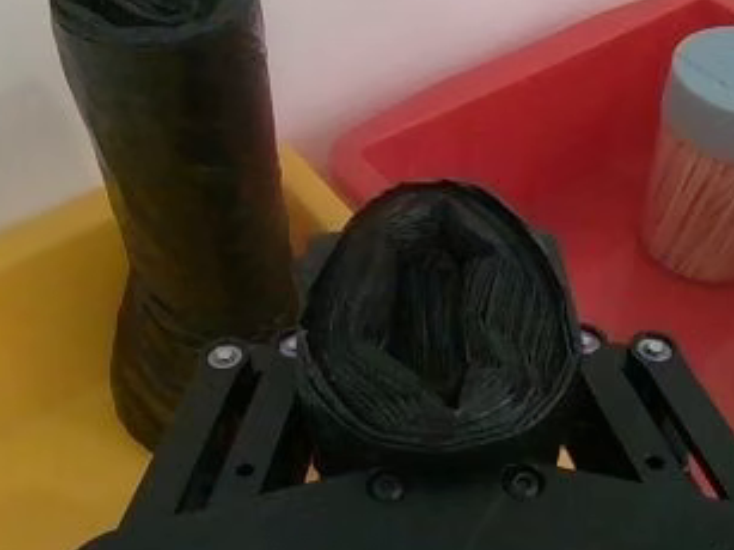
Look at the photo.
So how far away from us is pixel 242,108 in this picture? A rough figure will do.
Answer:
21 cm from the camera.
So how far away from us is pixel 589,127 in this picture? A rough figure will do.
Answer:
37 cm from the camera.
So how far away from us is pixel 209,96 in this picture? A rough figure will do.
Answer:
20 cm from the camera.
